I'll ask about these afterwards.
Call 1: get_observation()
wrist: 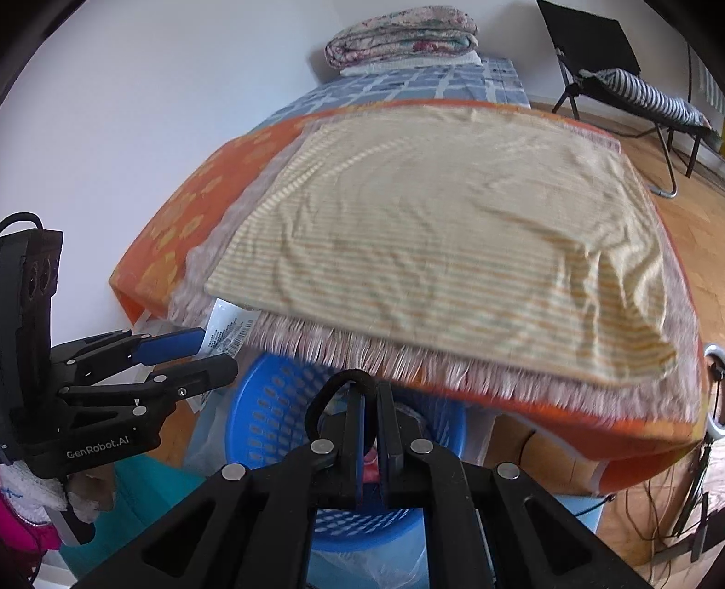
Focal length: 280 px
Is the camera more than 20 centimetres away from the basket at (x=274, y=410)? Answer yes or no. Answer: yes
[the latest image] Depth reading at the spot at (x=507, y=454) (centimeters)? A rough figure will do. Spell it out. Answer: thirty-seven centimetres
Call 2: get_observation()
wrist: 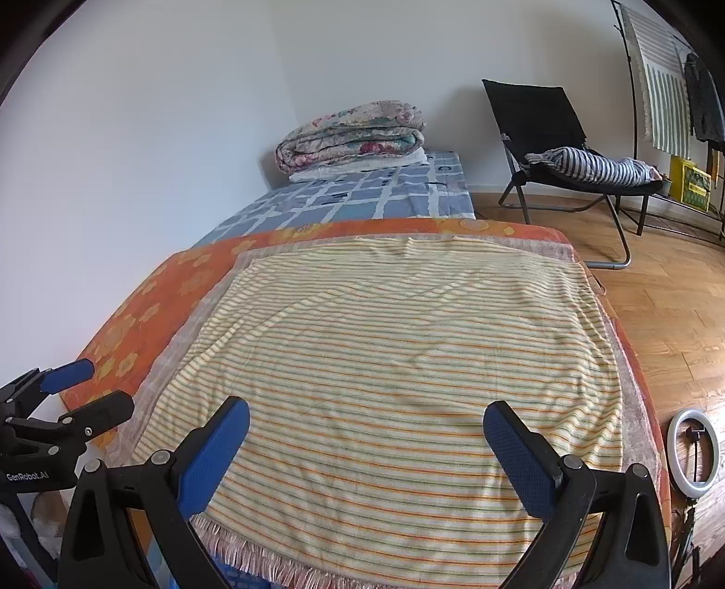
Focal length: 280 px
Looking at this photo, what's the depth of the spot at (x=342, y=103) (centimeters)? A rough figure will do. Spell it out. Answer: one hundred fifty-four centimetres
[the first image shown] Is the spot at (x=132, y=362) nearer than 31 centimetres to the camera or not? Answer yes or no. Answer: yes
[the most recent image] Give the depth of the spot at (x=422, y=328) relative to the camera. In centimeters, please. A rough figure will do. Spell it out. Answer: thirty-one centimetres
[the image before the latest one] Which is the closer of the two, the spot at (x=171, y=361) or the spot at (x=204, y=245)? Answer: the spot at (x=171, y=361)
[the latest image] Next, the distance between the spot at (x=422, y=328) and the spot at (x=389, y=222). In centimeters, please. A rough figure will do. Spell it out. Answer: thirty-six centimetres
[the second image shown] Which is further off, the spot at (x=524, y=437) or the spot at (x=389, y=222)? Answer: the spot at (x=389, y=222)
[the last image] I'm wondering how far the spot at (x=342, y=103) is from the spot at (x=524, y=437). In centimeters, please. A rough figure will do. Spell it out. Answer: one hundred ninety-seven centimetres
